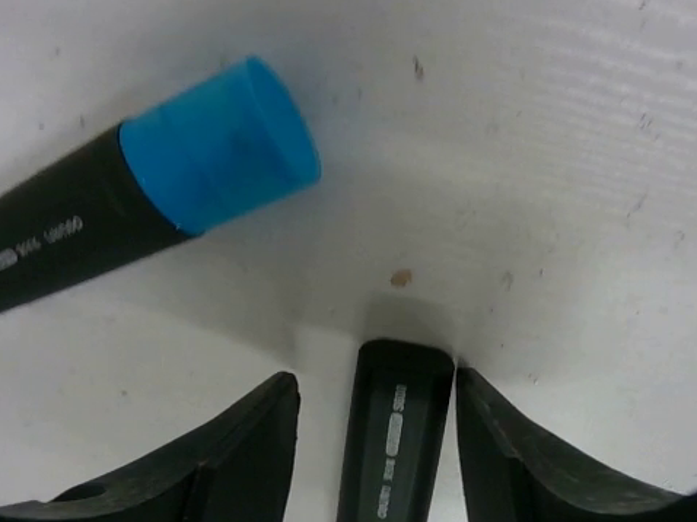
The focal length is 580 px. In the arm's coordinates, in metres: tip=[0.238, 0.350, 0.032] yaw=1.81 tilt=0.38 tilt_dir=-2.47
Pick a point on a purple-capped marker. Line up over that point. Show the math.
Purple-capped marker: pixel (391, 478)
Where the gripper would land: (376, 381)
Gap right in the image: about 0.006 m
Gap up in the image: about -0.022 m
Image right, in the arm's axes = (cos(yaw), sin(yaw)) = (cos(1.81), sin(1.81)) = (-0.237, 0.972)
Image up, in the arm's axes = (-sin(yaw), cos(yaw)) = (-0.972, -0.237)
Move = gap right * image right + gap up * image up = 0.006 * (-0.237, 0.972) + (-0.022) * (-0.972, -0.237) = (0.020, 0.011) m
Target = tip + move = (0.238, 0.350) + (0.020, 0.011) = (0.258, 0.361) m
Distance to move = sqrt(0.020^2 + 0.011^2) = 0.023 m
Lined up before moving (within 0.02 m)? 0.023 >= 0.02, so no
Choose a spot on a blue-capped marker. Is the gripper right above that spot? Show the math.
Blue-capped marker: pixel (131, 201)
Where the gripper would land: (376, 381)
Gap right in the image: about -0.046 m
Gap up in the image: about 0.052 m
Image right, in the arm's axes = (cos(yaw), sin(yaw)) = (cos(1.81), sin(1.81)) = (-0.237, 0.972)
Image up, in the arm's axes = (-sin(yaw), cos(yaw)) = (-0.972, -0.237)
Move = gap right * image right + gap up * image up = -0.046 * (-0.237, 0.972) + 0.052 * (-0.972, -0.237) = (-0.040, -0.057) m
Target = tip + move = (0.238, 0.350) + (-0.040, -0.057) = (0.198, 0.293) m
Distance to move = sqrt((-0.040)^2 + (-0.057)^2) = 0.070 m
Lined up (within 0.02 m)? 0.070 >= 0.02, so no
